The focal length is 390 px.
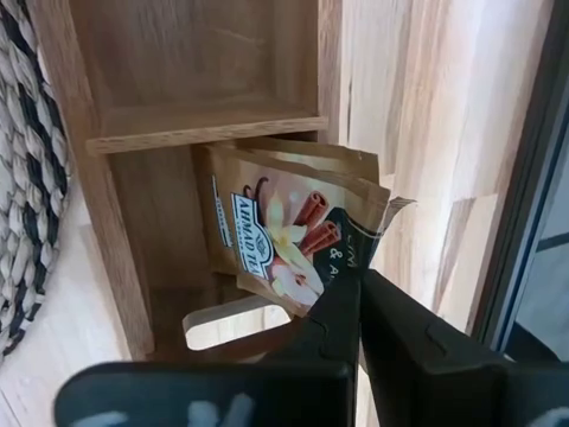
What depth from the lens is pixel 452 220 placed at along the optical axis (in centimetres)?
24.4

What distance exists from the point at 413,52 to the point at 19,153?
17.1 centimetres

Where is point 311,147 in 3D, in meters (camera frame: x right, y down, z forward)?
(0.009, -0.021, 0.121)

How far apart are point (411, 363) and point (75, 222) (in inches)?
5.84

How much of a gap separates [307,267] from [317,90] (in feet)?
0.18

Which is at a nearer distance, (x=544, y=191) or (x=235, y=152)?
(x=235, y=152)

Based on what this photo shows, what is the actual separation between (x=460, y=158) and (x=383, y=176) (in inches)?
2.18

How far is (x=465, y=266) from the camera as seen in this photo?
0.879 feet

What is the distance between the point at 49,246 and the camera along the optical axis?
16.0 centimetres

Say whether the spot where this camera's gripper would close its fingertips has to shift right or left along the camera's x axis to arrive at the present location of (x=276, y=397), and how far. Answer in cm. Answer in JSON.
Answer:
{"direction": "left", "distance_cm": 2.2}

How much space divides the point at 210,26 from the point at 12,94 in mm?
69

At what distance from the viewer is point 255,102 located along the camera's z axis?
0.15 m

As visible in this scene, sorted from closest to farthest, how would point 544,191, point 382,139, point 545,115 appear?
point 382,139 → point 545,115 → point 544,191

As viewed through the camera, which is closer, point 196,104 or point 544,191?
point 196,104

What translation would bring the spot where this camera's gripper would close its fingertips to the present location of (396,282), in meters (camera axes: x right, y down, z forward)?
(0.053, 0.027, 0.142)

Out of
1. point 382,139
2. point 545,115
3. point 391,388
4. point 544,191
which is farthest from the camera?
point 544,191

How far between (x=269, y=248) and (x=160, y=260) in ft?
0.21

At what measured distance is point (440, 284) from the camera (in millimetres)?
266

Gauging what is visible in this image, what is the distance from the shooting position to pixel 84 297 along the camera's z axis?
0.18 metres

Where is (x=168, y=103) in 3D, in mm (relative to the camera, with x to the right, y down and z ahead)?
(-42, -41, 147)

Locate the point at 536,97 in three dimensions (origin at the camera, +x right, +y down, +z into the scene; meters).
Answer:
(0.154, -0.071, 0.221)

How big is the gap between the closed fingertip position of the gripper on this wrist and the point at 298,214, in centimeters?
2.8

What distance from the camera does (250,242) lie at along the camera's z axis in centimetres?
14.1

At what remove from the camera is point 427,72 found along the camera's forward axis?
7.57 inches

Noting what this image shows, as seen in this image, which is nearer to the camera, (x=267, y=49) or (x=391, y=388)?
(x=391, y=388)

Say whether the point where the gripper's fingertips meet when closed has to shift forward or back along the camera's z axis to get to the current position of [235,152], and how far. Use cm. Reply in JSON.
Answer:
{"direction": "forward", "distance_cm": 2.7}

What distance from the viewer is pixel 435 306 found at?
275 mm
